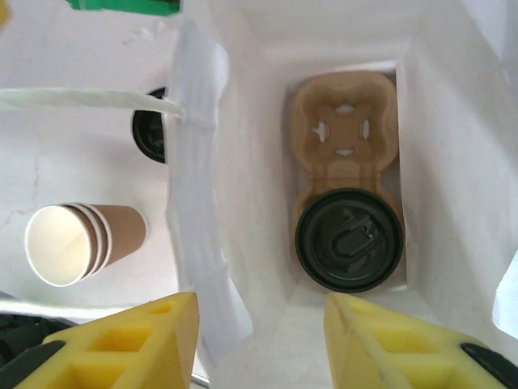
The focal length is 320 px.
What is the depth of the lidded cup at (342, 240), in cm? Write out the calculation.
Actual span ≈ 8.6 cm
Edges: (295, 240), (402, 240)
Apparent span = 402 - 295 = 107 px
Depth = focal length * actual span / apparent span = 320 * 8.6 / 107 = 25.7 cm
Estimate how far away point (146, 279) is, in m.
0.442
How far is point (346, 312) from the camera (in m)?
0.077
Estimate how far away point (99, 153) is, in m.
0.453
